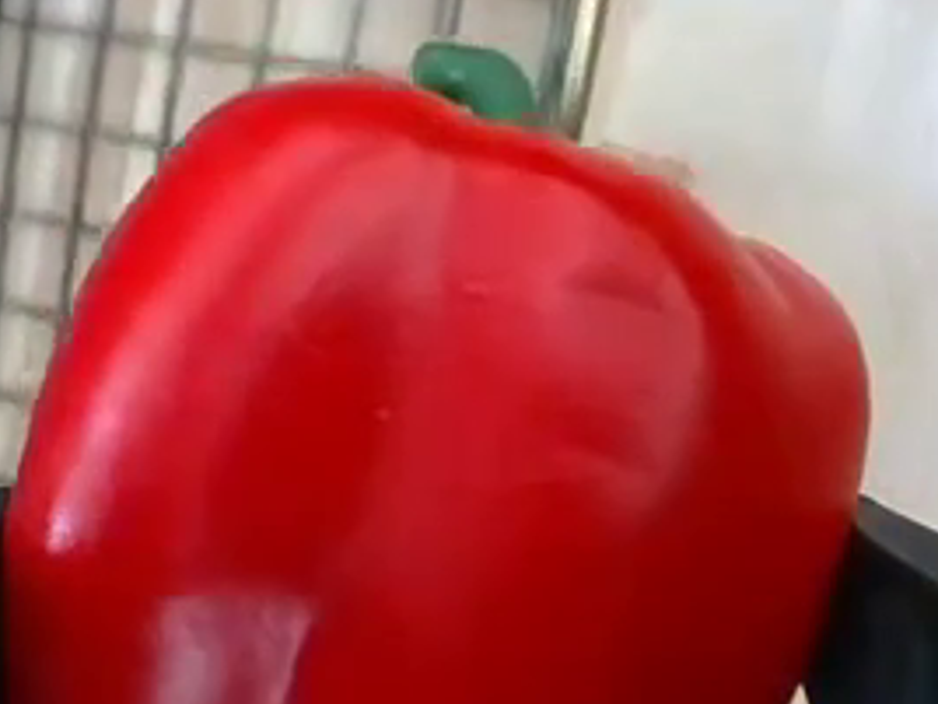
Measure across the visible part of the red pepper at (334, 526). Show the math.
Real size ≈ 6.6 cm
Endpoints: (34, 426), (797, 681)
Size in pixels = √((797 - 34)² + (681 - 426)²) = 804 px
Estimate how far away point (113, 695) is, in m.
0.088
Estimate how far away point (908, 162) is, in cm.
25.6
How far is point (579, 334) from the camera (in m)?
0.084
